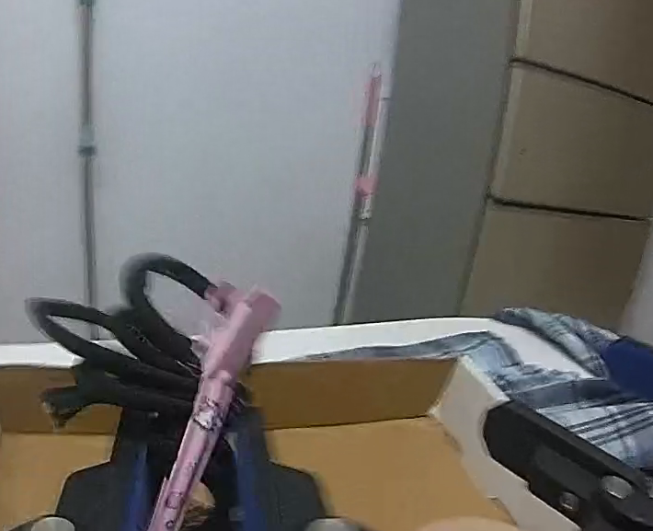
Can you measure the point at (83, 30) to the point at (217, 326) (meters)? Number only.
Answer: 1.163
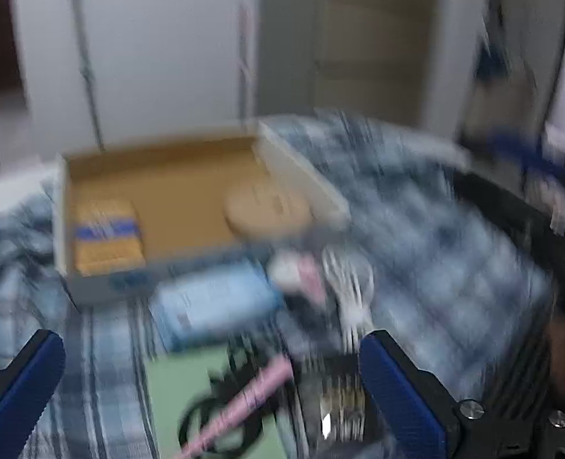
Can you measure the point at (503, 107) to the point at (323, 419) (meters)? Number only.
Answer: 2.267
